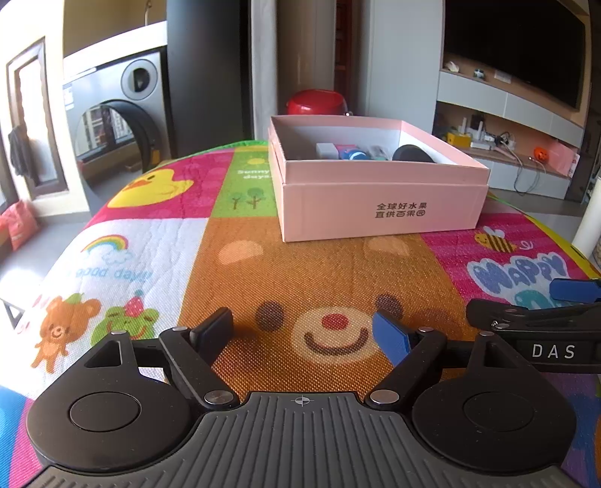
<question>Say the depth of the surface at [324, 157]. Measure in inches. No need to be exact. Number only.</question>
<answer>13</answer>
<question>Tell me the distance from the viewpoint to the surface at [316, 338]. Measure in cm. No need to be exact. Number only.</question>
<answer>16</answer>
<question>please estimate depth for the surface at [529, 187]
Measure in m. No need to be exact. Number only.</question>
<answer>1.74</answer>
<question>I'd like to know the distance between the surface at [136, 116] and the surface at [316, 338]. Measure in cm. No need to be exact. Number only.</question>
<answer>121</answer>
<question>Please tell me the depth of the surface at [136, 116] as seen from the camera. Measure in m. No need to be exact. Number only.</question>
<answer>0.93</answer>
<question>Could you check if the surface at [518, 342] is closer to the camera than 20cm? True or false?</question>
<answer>True.</answer>
